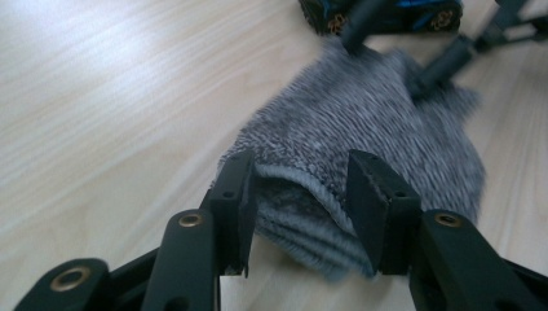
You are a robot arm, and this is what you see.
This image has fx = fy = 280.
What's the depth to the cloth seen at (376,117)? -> about 13.0 cm
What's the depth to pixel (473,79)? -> about 20.6 cm
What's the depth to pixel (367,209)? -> about 8.1 cm
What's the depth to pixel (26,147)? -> about 15.1 cm
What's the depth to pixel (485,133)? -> about 17.8 cm
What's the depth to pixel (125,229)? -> about 13.1 cm
